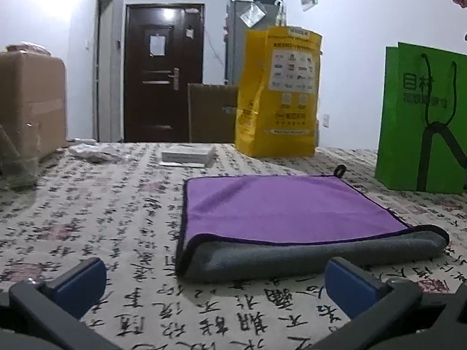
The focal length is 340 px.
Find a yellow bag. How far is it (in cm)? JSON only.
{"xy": [278, 86], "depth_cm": 73.4}
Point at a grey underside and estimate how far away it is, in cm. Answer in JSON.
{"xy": [217, 260], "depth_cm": 28.4}
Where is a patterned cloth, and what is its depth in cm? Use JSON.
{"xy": [117, 213], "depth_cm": 42.3}
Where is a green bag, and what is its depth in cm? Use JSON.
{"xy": [429, 84], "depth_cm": 51.0}
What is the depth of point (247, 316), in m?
0.237
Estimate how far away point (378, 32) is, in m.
1.429
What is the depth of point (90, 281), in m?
0.122
